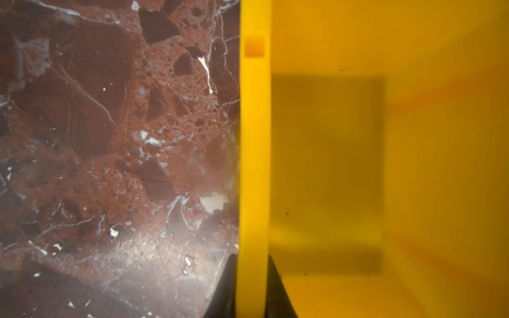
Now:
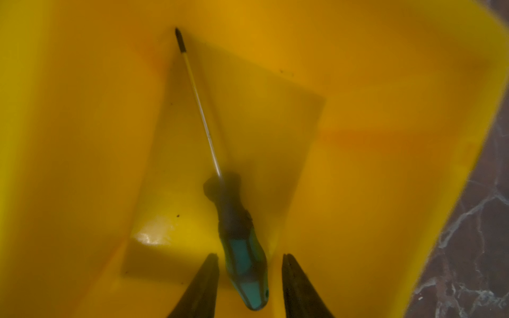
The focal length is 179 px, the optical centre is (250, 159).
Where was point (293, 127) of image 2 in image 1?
[367, 109]
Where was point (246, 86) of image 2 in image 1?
[318, 94]
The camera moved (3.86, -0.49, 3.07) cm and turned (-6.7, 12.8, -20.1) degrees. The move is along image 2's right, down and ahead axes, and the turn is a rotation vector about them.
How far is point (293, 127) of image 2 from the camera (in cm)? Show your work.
In image 1: (367, 109)
Lens distortion: small
Corrected for the turn = (367, 109) rotated by (6.7, -12.8, 20.1) degrees = (331, 127)
Parallax in x = 331 - 293 = 38 px
Pixels from centre = 331 - 250 = 81 px
Depth = (focal length * move right - pixels from centre * move ahead) / parallax = (179 * 3.86 - 81 * 3.07) / 38 = (690.94 - 248.67) / 38 = 442.27 / 38 = 11.6 cm
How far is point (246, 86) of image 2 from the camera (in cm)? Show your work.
In image 1: (318, 94)
Lens distortion: small
Corrected for the turn = (318, 94) rotated by (6.7, -12.8, 20.1) degrees = (298, 95)
Parallax in x = 298 - 246 = 52 px
Pixels from centre = 298 - 250 = 48 px
Depth = (focal length * move right - pixels from centre * move ahead) / parallax = (179 * 3.86 - 48 * 3.07) / 52 = (690.94 - 147.36) / 52 = 543.58 / 52 = 10.5 cm
